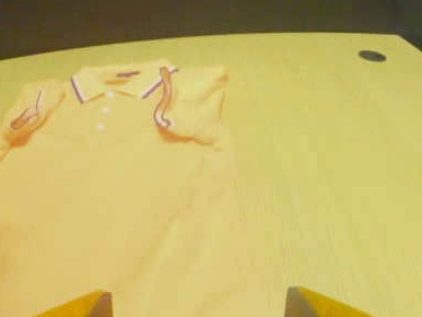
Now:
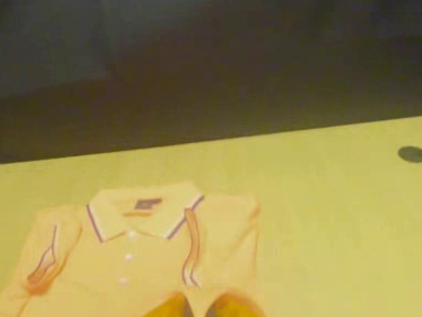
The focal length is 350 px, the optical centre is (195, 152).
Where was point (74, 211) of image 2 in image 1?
[59, 83]
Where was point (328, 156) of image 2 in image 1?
[293, 52]
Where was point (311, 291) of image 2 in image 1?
[270, 133]
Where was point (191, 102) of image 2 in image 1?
[172, 3]
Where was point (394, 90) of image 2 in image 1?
[358, 8]
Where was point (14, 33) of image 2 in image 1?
out of view
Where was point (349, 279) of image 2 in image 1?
[306, 127]
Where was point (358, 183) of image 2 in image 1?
[318, 69]
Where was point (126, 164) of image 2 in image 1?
[108, 55]
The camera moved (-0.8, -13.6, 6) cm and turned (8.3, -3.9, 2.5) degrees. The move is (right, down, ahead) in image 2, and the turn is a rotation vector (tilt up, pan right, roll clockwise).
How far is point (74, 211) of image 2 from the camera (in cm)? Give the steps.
Same point in image 1: (59, 83)
Lens distortion: too large to triangulate
Estimated depth ≈ 49.2 cm
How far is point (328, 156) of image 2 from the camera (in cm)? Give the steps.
Same point in image 1: (293, 52)
Lens distortion: too large to triangulate
Estimated depth ≈ 54.7 cm
